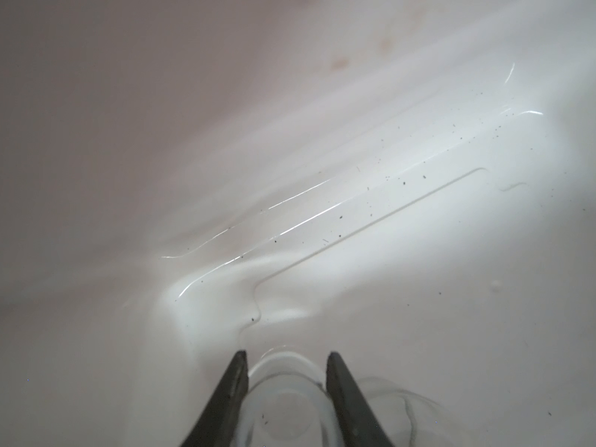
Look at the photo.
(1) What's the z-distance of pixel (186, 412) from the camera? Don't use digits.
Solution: Fifteen centimetres
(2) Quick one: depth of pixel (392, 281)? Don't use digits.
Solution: Sixteen centimetres
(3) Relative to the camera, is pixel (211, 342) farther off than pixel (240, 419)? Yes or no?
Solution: Yes
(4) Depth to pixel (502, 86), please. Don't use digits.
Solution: Seventeen centimetres
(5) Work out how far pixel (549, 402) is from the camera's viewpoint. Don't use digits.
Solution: Sixteen centimetres
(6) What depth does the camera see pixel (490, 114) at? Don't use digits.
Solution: Seventeen centimetres
